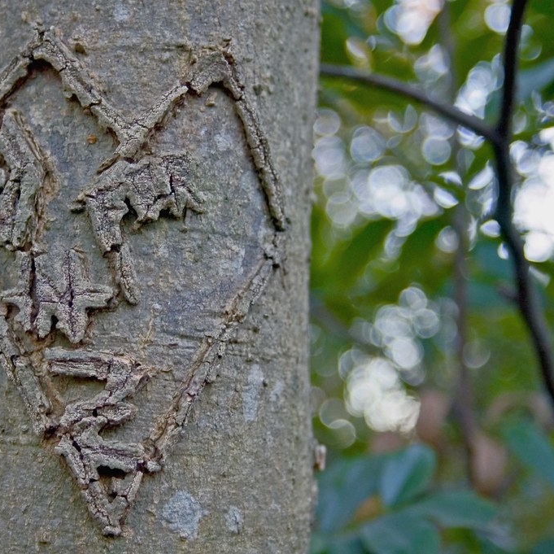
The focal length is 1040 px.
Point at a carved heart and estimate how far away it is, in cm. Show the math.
Location: (106, 283)
Edges: (56, 33), (119, 533)
Apparent span = sqrt((119 - 56)^2 + (533 - 33)^2) = 504 px
True span: about 22.2 cm
Depth = focal length * true span / apparent span = 1040 * 22.2 / 504 = 45.8 cm
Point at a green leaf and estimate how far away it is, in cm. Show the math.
Location: (456, 509)
Edges: (408, 507), (496, 512)
Apparent span = sqrt((496 - 408)^2 + (512 - 507)^2) = 88 px
True span: about 6.2 cm
Depth = focal length * true span / apparent span = 1040 * 6.2 / 88 = 73.3 cm
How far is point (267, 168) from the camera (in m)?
0.47
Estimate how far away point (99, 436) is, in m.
0.44
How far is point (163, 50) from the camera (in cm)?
46.7
